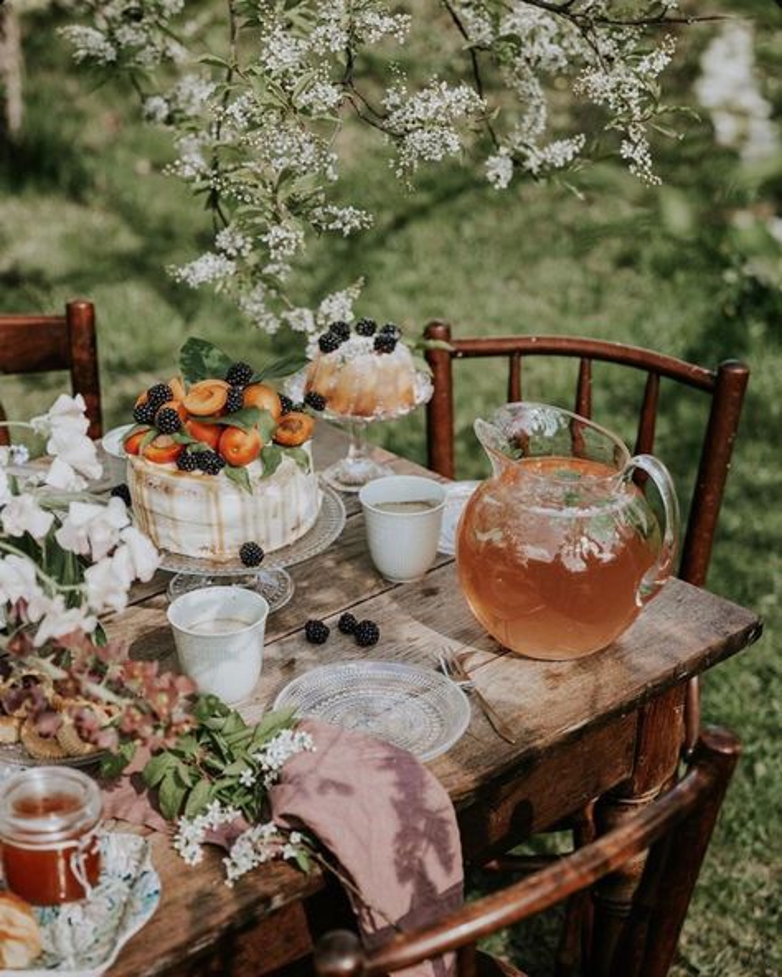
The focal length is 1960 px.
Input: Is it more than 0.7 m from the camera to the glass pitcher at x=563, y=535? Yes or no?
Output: yes
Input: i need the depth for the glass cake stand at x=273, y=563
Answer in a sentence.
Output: The glass cake stand at x=273, y=563 is at a depth of 1.81 m.
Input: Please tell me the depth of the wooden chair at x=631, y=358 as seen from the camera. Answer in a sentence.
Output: The camera is separated from the wooden chair at x=631, y=358 by 2.27 m.
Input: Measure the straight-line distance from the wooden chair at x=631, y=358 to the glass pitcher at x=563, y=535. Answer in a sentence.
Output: The actual distance between the wooden chair at x=631, y=358 and the glass pitcher at x=563, y=535 is close to 0.60 m.
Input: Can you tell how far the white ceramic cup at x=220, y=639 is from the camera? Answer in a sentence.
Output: The range from the camera to the white ceramic cup at x=220, y=639 is 1.68 m.
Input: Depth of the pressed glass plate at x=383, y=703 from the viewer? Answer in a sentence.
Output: The distance from the camera to the pressed glass plate at x=383, y=703 is 1.74 m.
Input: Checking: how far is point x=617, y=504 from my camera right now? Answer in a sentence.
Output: In camera coordinates, point x=617, y=504 has a depth of 1.75 m.
